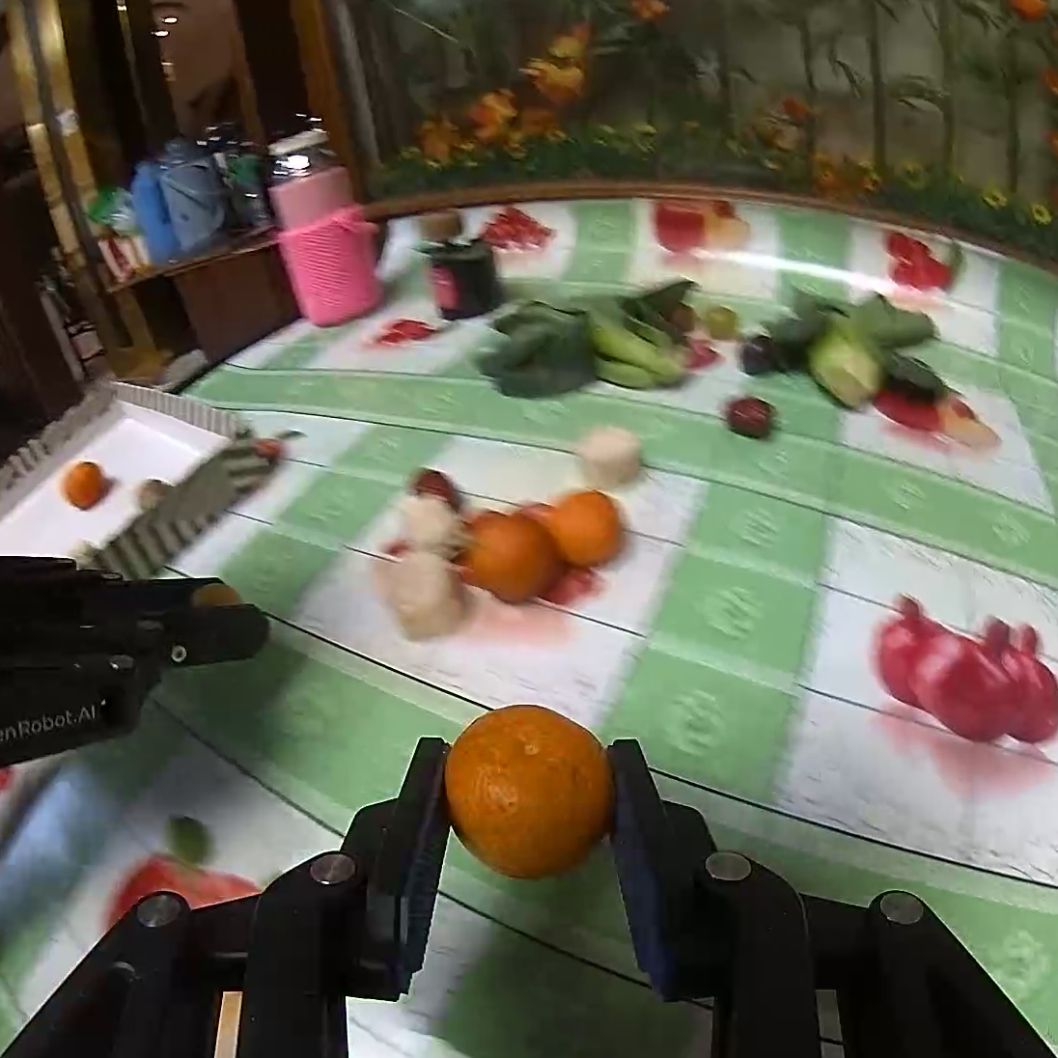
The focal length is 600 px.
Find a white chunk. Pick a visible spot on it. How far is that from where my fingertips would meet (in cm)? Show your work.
Where the fingertips would meet: pixel (529, 766), depth ~ 12.9 cm
White chunk: pixel (607, 454), depth ~ 24.6 cm
Ahead = object depth - fingertip depth = 24.6 - 12.9 = 11.7 cm
Right of the fingertips ~ 3.4 cm
Down from the fingertips ~ -10.0 cm
Total distance = sqrt(ahead**2 + right**2 + down**2) = sqrt(11.7**2 + 3.4**2 + (-10.0)**2) = 15.8 cm
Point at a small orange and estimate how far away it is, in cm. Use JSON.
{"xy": [82, 485], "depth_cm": 29.9}
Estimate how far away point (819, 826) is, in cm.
14.8
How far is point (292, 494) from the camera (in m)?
0.29
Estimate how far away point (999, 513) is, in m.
0.22
